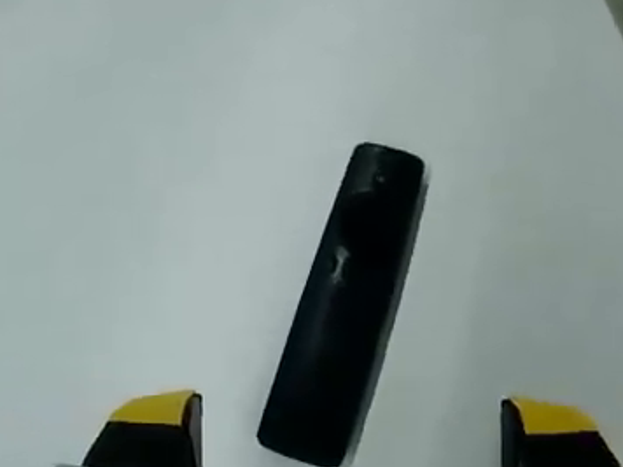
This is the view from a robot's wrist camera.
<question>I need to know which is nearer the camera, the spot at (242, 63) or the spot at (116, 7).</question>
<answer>the spot at (242, 63)</answer>
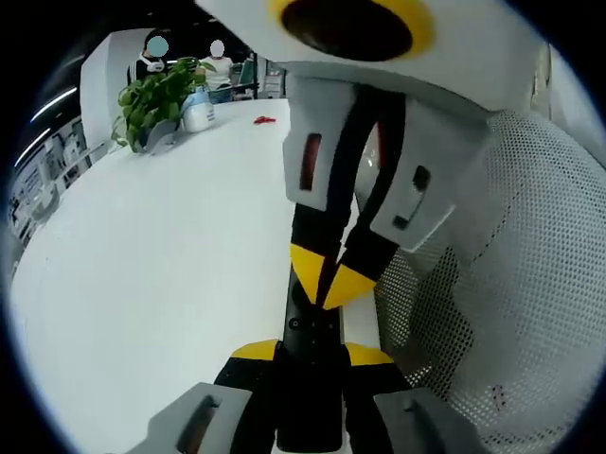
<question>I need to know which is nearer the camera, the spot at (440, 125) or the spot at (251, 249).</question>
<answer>the spot at (440, 125)</answer>
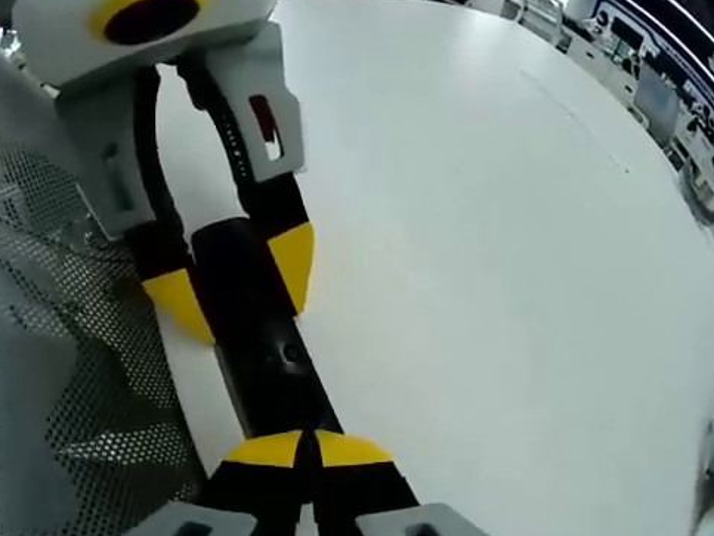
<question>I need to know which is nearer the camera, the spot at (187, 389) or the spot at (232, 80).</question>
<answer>the spot at (232, 80)</answer>
